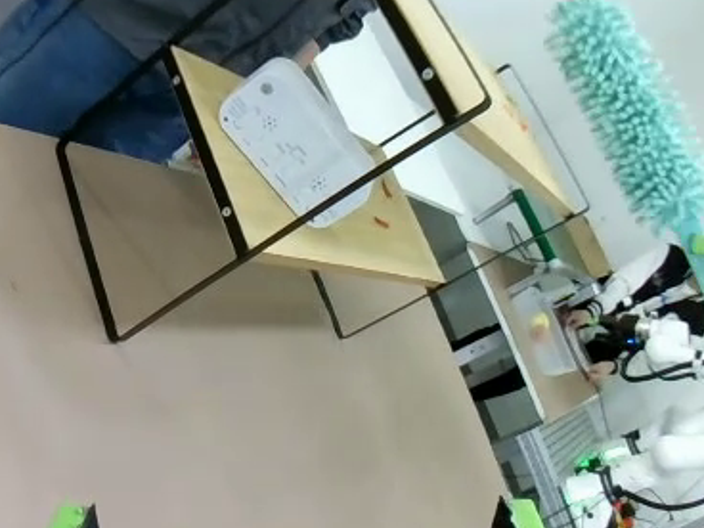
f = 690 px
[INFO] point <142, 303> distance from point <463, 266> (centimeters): 155.6
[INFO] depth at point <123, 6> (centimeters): 71.5
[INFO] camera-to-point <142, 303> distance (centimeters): 61.6
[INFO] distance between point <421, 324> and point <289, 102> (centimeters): 68.8
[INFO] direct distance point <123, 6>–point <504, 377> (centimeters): 190.0
